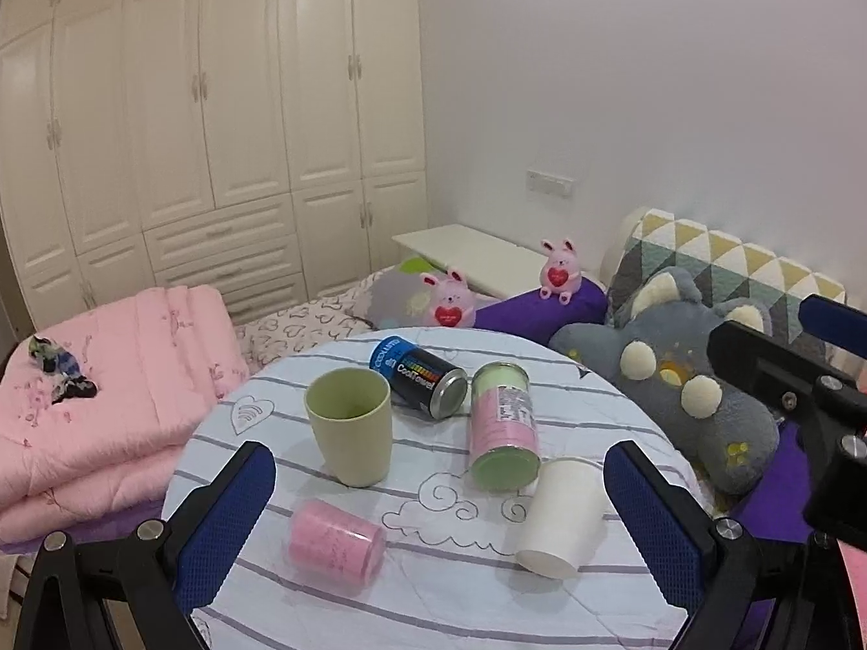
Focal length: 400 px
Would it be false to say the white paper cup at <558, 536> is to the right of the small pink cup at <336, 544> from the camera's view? no
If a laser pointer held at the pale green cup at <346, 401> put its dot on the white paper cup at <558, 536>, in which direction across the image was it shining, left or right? right
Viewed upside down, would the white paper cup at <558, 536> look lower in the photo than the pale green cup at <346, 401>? no
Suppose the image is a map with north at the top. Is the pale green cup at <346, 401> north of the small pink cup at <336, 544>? yes
